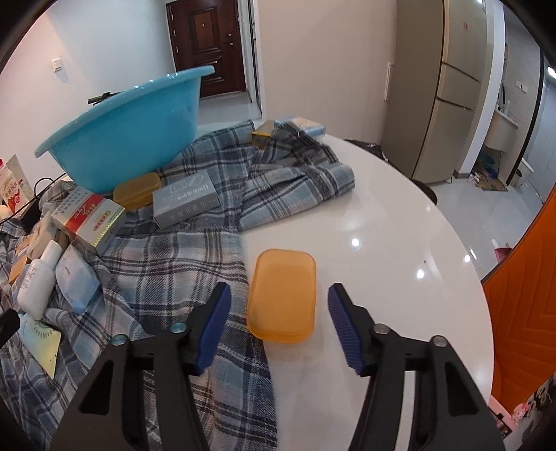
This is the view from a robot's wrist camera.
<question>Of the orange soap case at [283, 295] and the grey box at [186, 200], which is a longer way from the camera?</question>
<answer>grey box</answer>
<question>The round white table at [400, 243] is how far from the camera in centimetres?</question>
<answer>16.2</answer>
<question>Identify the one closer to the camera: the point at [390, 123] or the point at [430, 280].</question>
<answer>point at [430, 280]</answer>
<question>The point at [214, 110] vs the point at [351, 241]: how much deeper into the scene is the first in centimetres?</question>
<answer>249.1</answer>
